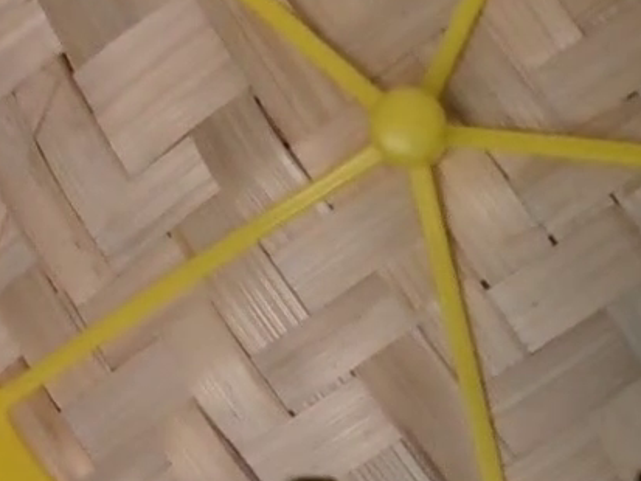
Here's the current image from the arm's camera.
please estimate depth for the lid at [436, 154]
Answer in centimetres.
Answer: Approximately 26.1 centimeters.
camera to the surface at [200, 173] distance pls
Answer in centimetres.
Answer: The surface at [200, 173] sits about 27.8 centimeters away.
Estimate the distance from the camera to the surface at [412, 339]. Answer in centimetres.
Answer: 27.0 centimeters from the camera.
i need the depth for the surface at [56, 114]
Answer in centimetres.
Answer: Somewhere near 29.1 centimeters.
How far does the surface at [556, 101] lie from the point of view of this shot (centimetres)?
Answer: It's about 26.7 centimeters away.
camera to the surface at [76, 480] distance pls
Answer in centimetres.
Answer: I'd say 28.6 centimeters.
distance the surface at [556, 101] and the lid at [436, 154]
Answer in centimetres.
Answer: About 2.7 centimeters apart.
